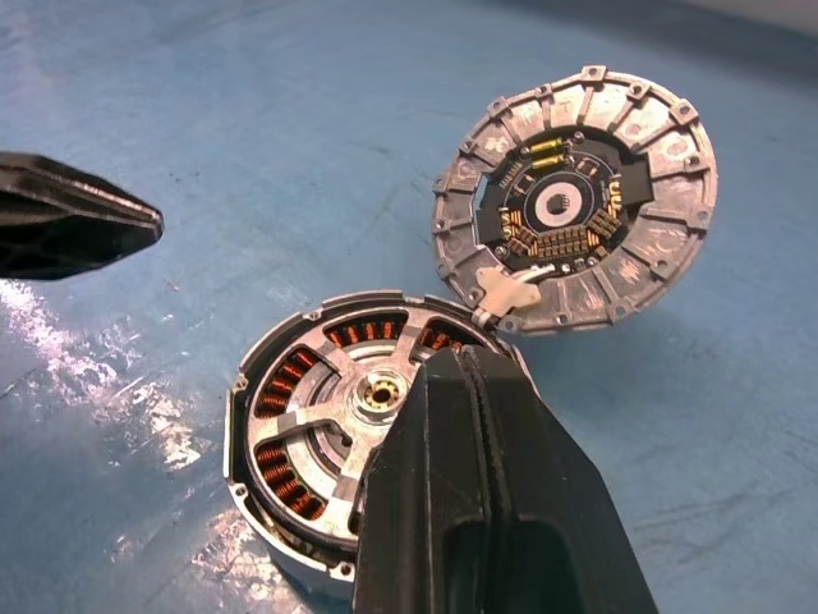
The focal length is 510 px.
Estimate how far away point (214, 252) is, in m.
0.241
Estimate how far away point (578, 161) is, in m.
0.176
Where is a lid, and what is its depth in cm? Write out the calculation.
Position in the image: (575, 205)
Edges: (436, 254), (712, 154)
Size in pixels = √((712 − 436)² + (254 − 154)²) = 294 px
Real size ≈ 9.4 cm
Distance from the camera = focal length × real size / size in pixels = 510 × 9.4 / 294 = 16.3 cm
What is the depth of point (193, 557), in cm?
15.2
